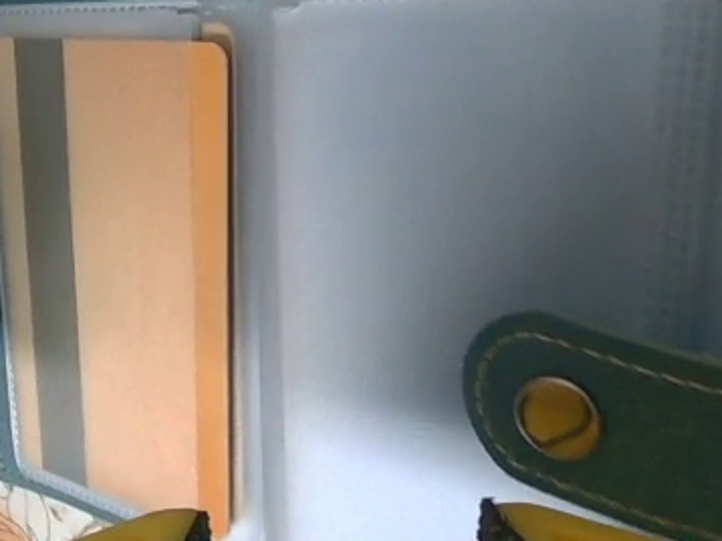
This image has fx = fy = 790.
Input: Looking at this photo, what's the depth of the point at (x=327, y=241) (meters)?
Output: 0.112 meters
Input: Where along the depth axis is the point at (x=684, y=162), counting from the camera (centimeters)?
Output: 8.8 centimeters
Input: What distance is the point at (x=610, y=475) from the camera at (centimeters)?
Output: 9.2 centimeters
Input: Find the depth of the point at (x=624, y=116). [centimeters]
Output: 9.0 centimeters
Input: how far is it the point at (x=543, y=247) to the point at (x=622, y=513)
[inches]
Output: 1.3 inches
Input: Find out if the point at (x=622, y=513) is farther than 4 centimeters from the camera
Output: yes
